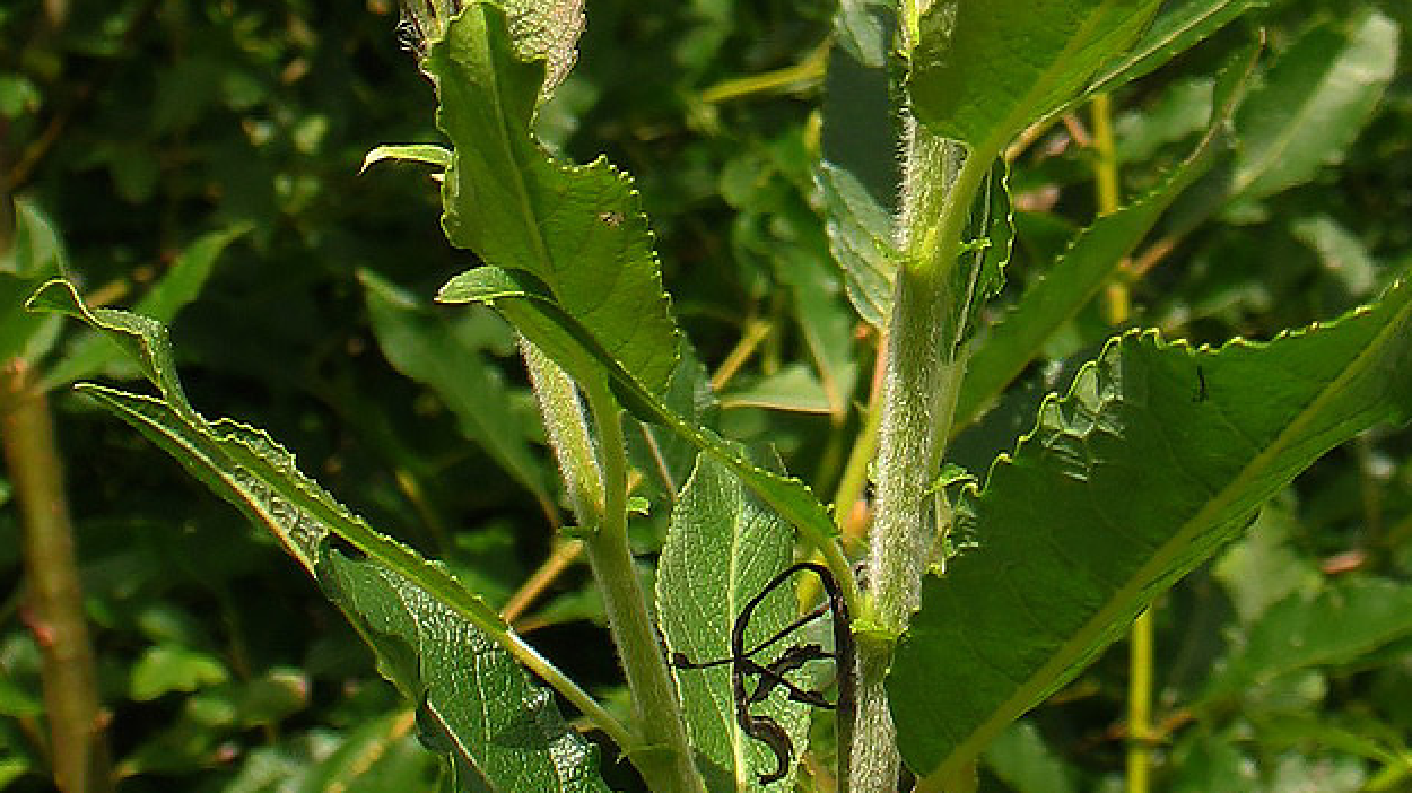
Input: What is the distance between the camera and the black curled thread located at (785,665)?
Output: The camera is 8.1 in from the black curled thread located at (785,665).
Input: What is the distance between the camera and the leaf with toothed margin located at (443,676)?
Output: The camera is 7.1 in from the leaf with toothed margin located at (443,676).
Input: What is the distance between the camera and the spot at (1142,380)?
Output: The camera is 6.5 in from the spot at (1142,380).
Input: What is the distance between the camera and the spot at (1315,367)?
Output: The camera is 6.4 in from the spot at (1315,367).
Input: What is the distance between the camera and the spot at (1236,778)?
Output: The camera is 12.9 in from the spot at (1236,778).
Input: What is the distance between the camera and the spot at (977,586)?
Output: The camera is 6.7 in from the spot at (977,586).
